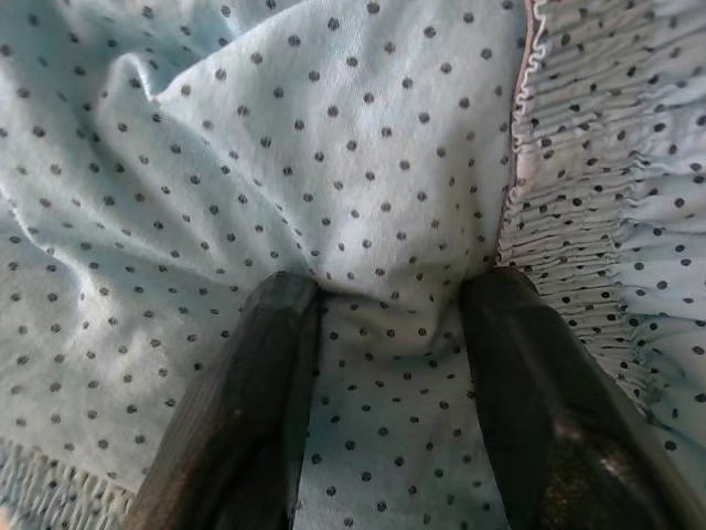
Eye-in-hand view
Checking: how far is the point at (374,398) from the point at (523,265) in centimetres? A rough figure will do. Write numbers in words.
Answer: Four centimetres.
Length of the straight line joining the point at (147,320) and the point at (509,222) in centimetres? A rough figure will do. Write numbers in words.
Answer: Eight centimetres.
Is the point at (509,222) less than 20 centimetres out from the lens? (Y/N)
Answer: Y.
What distance is the point at (523,265) from the camera at in centimetres? A rough figure will do. Write numbers in words.
Answer: Ten centimetres.
Is the gap between the camera and the point at (500,240) smaller than 5.3 centimetres? (Y/N)
Answer: N.
Is the point at (268,254) out past 17 centimetres from the camera? (Y/N)
Answer: N.
